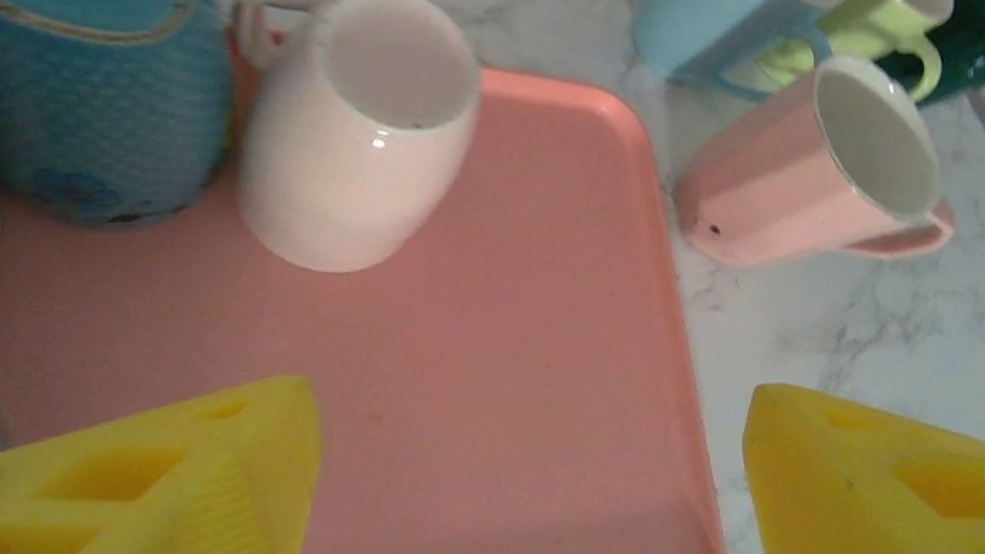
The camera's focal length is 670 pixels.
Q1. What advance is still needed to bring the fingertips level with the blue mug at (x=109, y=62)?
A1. 3.7 inches along the approach axis.

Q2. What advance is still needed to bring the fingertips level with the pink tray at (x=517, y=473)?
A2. 4.7 inches along the approach axis.

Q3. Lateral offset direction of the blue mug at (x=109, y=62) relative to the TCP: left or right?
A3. Left, no doubt.

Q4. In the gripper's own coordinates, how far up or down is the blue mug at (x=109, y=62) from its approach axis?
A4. Shift 0.9 inches up.

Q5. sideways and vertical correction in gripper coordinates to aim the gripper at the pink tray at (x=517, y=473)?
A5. It's 0.3 inches left and 6.4 inches down.

